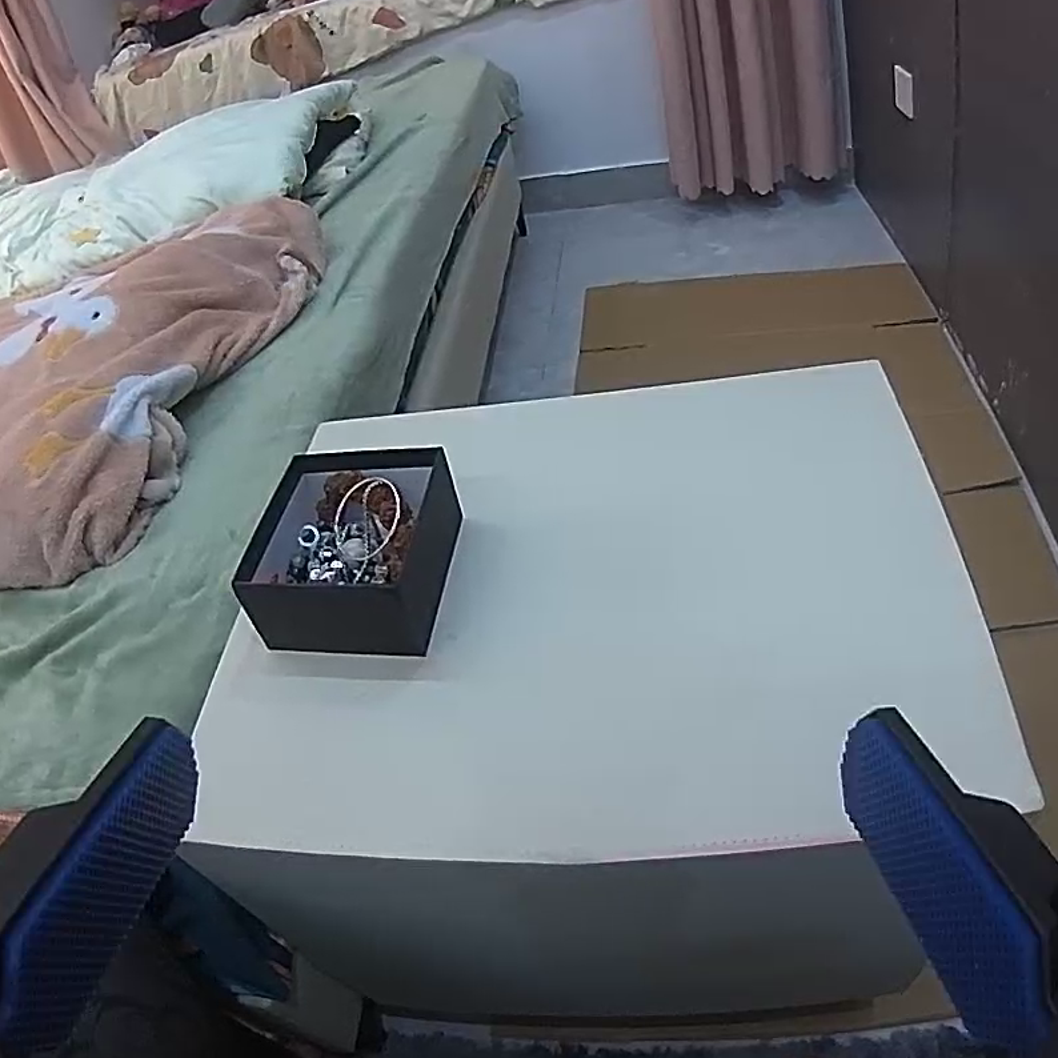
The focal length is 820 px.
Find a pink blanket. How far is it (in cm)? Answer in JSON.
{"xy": [1, 451], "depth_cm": 59.7}
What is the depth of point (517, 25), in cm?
173.7
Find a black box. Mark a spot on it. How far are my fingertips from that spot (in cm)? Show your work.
Where the fingertips would meet: at (523, 709), depth ≈ 12.9 cm
Black box: at (299, 618), depth ≈ 45.6 cm
Ahead = object depth - fingertip depth = 45.6 - 12.9 = 32.7 cm
Right of the fingertips ≈ -12.6 cm
Down from the fingertips ≈ 4.2 cm
Total distance = √(ahead² + right² + down²) = √(32.7² + (-12.6)² + 4.2²) = 35.3 cm
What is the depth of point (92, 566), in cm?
58.6
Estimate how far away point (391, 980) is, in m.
0.536
